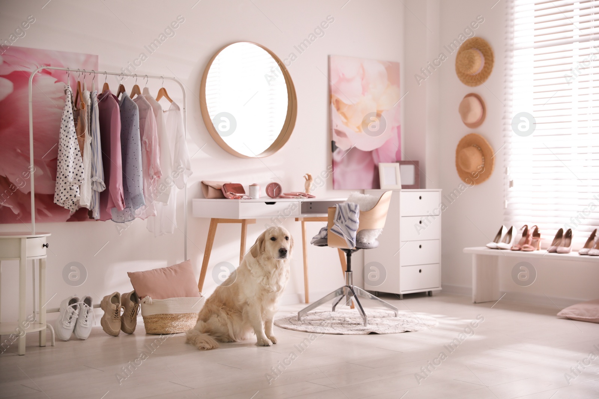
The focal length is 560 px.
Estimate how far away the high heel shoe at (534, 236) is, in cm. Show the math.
Edge pixels: (537, 225), (523, 251)
Actual size across the line of sight ≈ 24.2 cm
Apparent size = √((537 − 523)² + (251 − 225)²) = 30 px
Distance from the camera = focal length × actual size ÷ apparent size = 560 × 24.2 ÷ 30 = 451.7 cm
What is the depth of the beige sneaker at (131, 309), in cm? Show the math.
Edge pixels: (130, 291), (129, 334)
Actual size across the line of sight ≈ 28.0 cm
Apparent size = √((130 − 129)² + (334 − 291)²) = 43 px
Distance from the camera = focal length × actual size ÷ apparent size = 560 × 28.0 ÷ 43 = 364.7 cm
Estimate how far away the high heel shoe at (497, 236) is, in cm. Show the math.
Edge pixels: (506, 227), (489, 248)
Actual size across the line of sight ≈ 23.2 cm
Apparent size = √((506 − 489)² + (248 − 227)²) = 27 px
Distance from the camera = focal length × actual size ÷ apparent size = 560 × 23.2 ÷ 27 = 481.2 cm
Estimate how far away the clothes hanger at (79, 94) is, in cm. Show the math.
Edge pixels: (78, 75), (78, 110)
Actual size across the line of sight ≈ 22.6 cm
Apparent size = 110 − 75 = 35 px
Distance from the camera = focal length × actual size ÷ apparent size = 560 × 22.6 ÷ 35 = 361.6 cm
